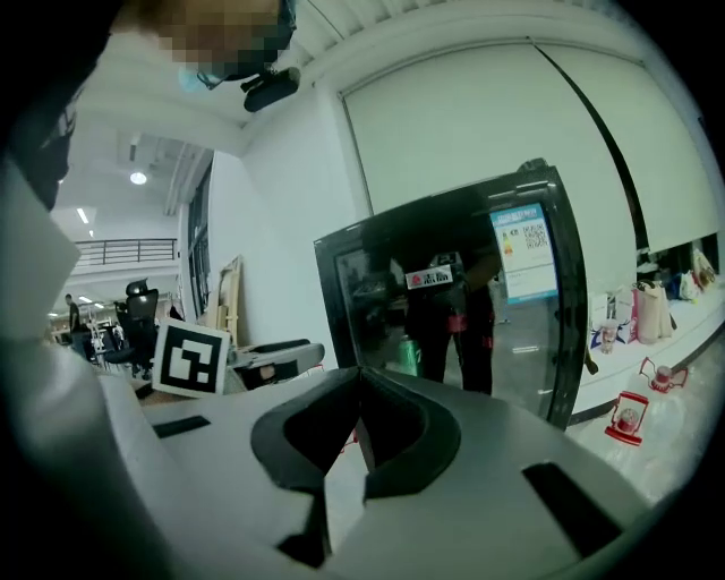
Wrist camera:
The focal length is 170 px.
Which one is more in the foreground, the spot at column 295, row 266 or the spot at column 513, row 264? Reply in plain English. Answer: Going with the spot at column 513, row 264.
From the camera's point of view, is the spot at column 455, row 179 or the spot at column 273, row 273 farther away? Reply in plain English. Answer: The spot at column 273, row 273 is the more distant one.
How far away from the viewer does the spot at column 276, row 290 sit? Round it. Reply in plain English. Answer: Close to 125 cm.
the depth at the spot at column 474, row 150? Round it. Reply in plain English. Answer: I'd say 70 cm.
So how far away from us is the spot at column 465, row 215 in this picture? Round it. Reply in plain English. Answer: It's 19 cm away.
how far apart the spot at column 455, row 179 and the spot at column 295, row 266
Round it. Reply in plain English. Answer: They're about 113 cm apart.
